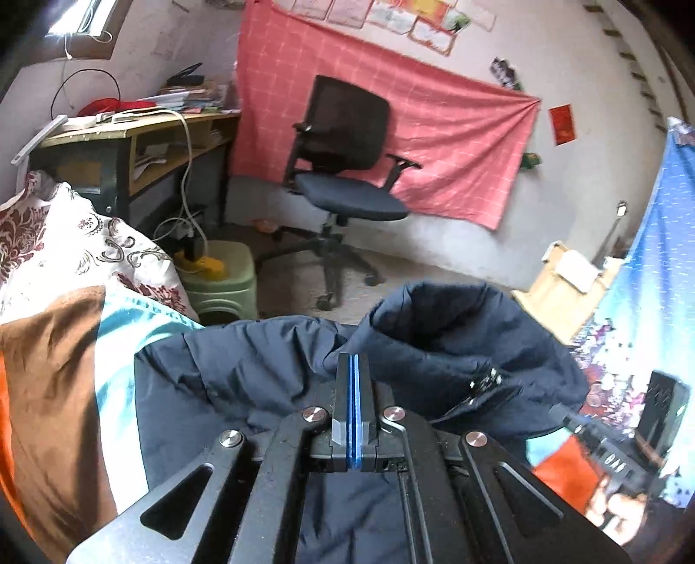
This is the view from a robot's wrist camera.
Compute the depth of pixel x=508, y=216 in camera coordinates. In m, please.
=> 1.74 m
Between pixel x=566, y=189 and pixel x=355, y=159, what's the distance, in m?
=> 1.81 m
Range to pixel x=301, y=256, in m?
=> 1.50 m
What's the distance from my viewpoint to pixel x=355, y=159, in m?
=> 1.26 m
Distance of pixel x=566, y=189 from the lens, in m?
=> 1.53 m
